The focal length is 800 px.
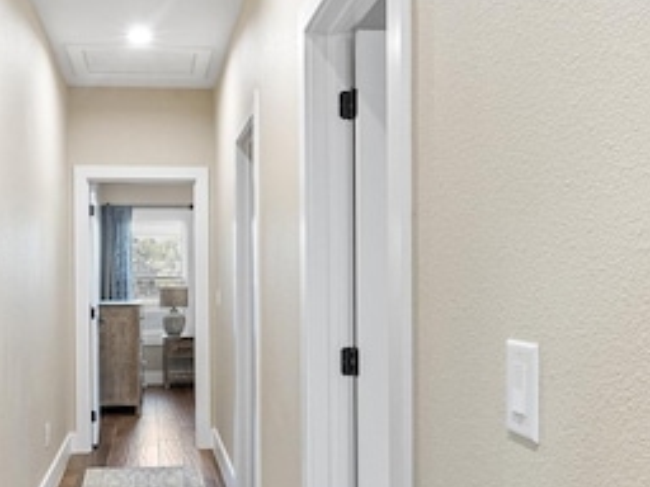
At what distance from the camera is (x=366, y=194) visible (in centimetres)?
241

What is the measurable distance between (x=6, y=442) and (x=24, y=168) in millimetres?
1304

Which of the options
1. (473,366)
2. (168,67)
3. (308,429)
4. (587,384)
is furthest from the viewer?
(168,67)

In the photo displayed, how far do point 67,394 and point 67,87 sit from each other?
216 centimetres

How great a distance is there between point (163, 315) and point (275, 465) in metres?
6.96

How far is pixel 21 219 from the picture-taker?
3.55m

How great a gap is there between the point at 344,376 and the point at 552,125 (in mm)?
1512

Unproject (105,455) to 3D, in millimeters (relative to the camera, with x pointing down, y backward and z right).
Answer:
(1507, -5467, -1565)

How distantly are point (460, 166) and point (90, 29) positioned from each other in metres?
3.66

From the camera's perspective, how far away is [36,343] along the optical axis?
156 inches

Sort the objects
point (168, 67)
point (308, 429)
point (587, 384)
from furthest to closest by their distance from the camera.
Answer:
point (168, 67) > point (308, 429) > point (587, 384)

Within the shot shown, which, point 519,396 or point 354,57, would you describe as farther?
point 354,57

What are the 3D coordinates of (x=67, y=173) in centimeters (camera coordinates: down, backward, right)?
(-49, -543, -181)

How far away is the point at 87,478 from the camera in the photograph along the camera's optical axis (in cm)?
477

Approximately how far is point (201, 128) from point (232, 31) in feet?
4.62

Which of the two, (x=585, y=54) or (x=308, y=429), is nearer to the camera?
(x=585, y=54)

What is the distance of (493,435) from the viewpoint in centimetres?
114

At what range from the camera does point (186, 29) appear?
4.46m

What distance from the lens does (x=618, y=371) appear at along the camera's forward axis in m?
0.86

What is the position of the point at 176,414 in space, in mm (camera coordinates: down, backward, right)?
(1609, -7306, -1404)

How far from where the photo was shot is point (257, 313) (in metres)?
3.49

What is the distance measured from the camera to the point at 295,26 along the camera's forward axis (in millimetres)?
2596

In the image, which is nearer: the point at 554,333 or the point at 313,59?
the point at 554,333
